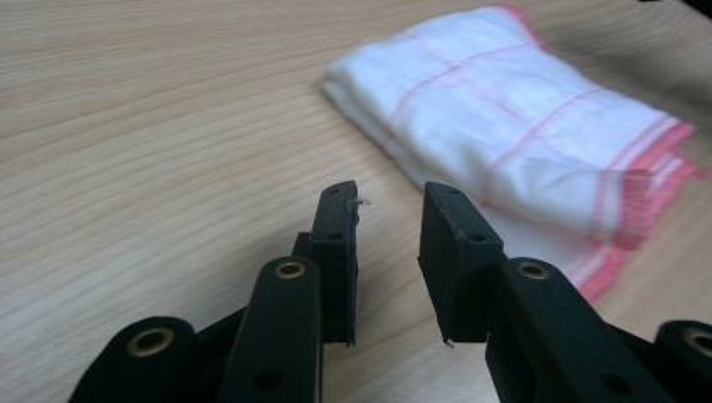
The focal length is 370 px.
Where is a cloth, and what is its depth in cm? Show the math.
Position in the image: (492, 121)
Edges: (397, 35), (649, 228)
Span in the image = √((649 - 397)² + (228 - 35)²) = 317 px
Real span ≈ 13.1 cm
Distance = focal length × real span / span in the image = 370 × 13.1 / 317 = 15.3 cm
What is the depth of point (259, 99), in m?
0.160
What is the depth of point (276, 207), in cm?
13.2
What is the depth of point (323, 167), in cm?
14.7
